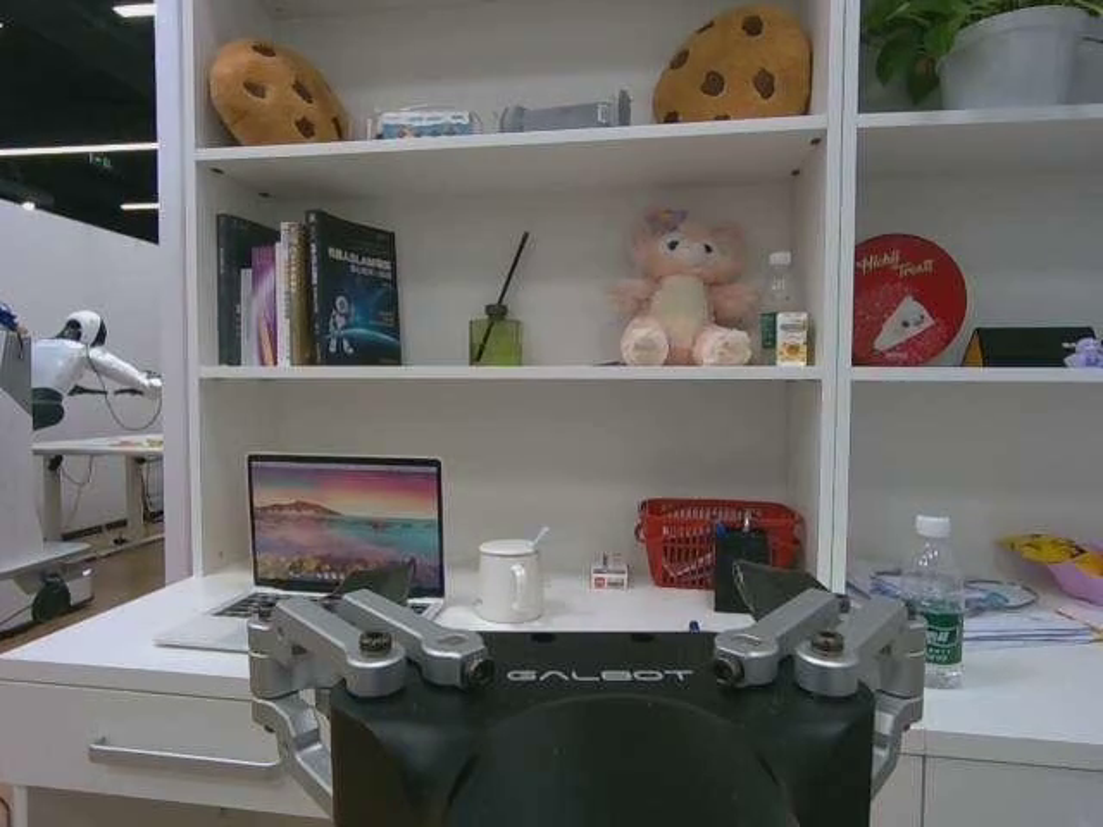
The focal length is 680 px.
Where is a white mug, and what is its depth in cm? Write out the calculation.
Pixel: (509, 581)
Opposite edges: (480, 574), (542, 575)
Apparent span = √((542 − 480)² + (575 − 574)²) = 62 px
Physical span ≈ 8.3 cm
Distance = focal length × physical span / apparent span = 680 × 8.3 / 62 = 91.0 cm
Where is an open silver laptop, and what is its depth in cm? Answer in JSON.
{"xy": [347, 522], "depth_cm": 97.5}
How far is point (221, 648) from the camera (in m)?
0.79
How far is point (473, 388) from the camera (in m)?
1.26
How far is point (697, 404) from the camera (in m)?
1.20
